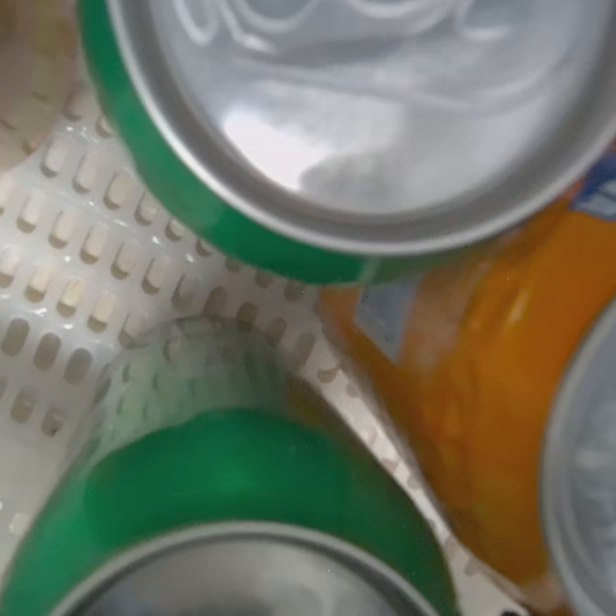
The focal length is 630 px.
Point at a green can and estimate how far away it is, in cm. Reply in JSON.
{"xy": [226, 592], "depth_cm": 7.0}
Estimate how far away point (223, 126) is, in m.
0.06
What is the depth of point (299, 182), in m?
0.07
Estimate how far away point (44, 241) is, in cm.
17.6
